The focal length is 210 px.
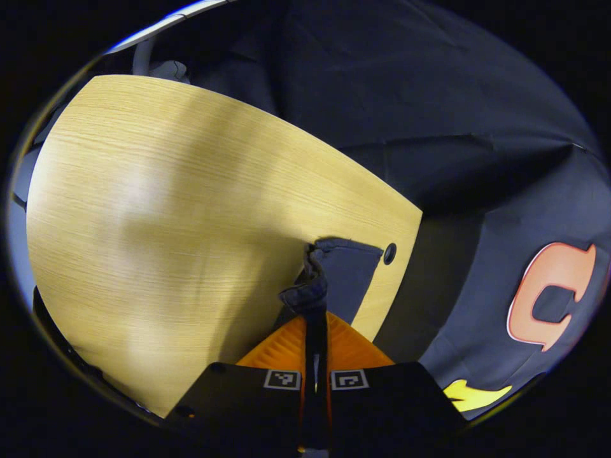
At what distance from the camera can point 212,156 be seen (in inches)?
7.31

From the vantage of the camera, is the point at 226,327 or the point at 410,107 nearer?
the point at 226,327

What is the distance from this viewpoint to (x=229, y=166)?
199 mm

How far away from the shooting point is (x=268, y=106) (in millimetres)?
590

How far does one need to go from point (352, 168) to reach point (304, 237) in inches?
5.72

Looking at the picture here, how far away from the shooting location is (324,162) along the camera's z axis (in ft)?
0.89

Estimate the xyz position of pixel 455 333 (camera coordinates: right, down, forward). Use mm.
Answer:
(378, 306, 349)

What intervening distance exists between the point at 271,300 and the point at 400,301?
0.42 metres

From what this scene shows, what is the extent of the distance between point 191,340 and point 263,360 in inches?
8.22

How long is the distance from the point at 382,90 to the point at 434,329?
72.3 centimetres

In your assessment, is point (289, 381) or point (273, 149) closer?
point (289, 381)

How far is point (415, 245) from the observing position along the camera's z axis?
51.6cm

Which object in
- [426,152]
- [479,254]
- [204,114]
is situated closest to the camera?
[204,114]

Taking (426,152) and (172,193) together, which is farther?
(426,152)

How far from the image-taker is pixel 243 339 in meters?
0.26

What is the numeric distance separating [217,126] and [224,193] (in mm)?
84

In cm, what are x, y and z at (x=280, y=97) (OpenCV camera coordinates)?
(-9.3, -50.5, 55.4)

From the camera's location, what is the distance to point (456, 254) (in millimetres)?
409

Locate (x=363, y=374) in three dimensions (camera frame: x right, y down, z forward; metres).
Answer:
(0.021, 0.065, 0.058)

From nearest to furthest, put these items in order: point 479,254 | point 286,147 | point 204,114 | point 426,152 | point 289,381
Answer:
point 289,381 → point 204,114 → point 286,147 → point 479,254 → point 426,152

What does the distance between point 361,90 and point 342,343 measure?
0.61m

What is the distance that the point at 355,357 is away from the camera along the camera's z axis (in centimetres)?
7.9

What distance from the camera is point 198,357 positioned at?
21.2 centimetres
